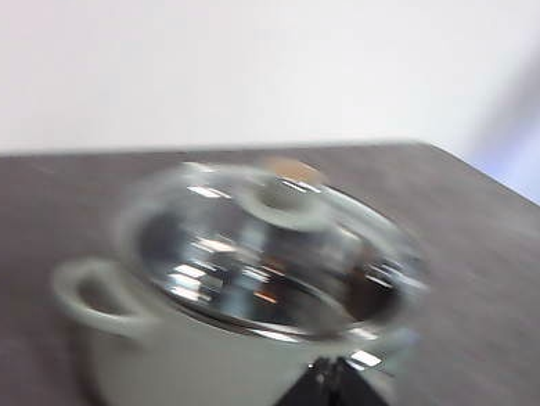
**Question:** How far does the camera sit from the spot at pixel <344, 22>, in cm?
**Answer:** 97.8

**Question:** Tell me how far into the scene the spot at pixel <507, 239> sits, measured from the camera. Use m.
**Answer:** 0.900

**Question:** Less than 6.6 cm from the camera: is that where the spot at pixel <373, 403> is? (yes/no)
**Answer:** no

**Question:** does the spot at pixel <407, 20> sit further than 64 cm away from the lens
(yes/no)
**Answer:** yes

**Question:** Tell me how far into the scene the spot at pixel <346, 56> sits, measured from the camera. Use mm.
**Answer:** 1014

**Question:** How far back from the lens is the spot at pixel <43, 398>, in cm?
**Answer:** 46.7

